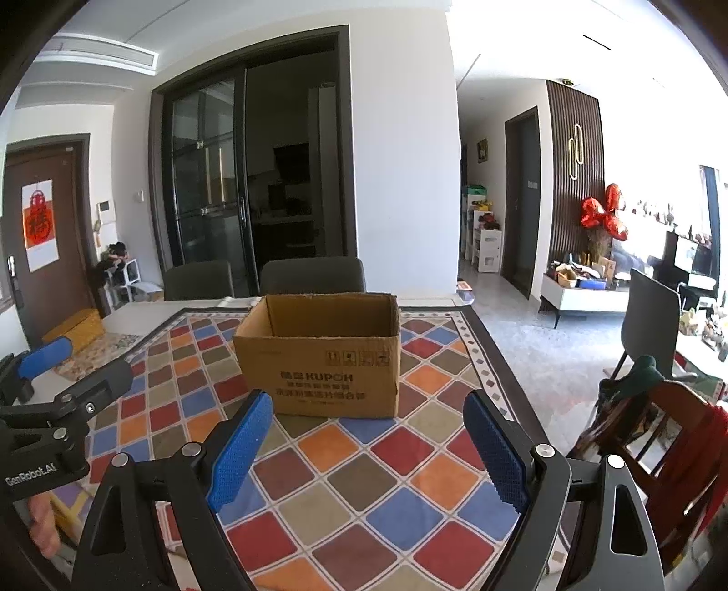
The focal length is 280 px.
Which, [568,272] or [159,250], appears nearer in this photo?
[159,250]

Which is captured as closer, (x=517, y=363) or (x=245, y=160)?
(x=245, y=160)

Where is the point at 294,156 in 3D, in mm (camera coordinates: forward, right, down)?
(1867, -564, -1205)

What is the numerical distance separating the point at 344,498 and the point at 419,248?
1.459 m

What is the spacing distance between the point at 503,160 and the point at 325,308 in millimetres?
3612

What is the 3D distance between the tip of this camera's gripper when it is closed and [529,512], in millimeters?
91

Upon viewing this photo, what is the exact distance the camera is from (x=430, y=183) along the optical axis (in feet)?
4.643

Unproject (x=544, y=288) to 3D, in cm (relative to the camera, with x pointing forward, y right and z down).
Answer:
(223.0, 163.5, -23.0)

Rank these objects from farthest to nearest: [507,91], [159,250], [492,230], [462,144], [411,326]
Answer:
[462,144] > [492,230] > [507,91] > [159,250] > [411,326]

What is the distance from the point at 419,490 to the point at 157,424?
447mm

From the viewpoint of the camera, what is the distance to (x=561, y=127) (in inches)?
64.98

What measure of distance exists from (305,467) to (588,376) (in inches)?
78.09

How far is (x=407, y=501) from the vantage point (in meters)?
0.277

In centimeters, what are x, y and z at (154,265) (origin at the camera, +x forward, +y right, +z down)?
(172.6, -168.2, -37.9)

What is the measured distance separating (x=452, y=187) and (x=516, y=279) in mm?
2224

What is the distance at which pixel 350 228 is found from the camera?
1.547 metres

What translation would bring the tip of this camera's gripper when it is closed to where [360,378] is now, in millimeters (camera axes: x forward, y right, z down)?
(241, -11, 51)

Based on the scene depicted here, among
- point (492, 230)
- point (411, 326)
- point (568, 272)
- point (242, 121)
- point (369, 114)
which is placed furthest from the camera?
point (492, 230)

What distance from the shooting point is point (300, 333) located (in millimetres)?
510

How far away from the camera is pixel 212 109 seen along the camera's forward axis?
1.343 meters

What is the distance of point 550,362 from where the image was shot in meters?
1.662

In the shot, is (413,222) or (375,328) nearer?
(375,328)

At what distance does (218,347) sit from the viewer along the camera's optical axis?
616mm

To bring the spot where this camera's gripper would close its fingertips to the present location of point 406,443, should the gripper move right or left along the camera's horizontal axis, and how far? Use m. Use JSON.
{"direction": "right", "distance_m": 0.052}

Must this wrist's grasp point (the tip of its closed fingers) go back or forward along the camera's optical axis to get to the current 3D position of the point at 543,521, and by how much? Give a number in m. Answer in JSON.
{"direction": "back", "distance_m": 0.085}

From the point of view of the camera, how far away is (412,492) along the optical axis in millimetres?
289

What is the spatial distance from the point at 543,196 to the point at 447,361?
2539 millimetres
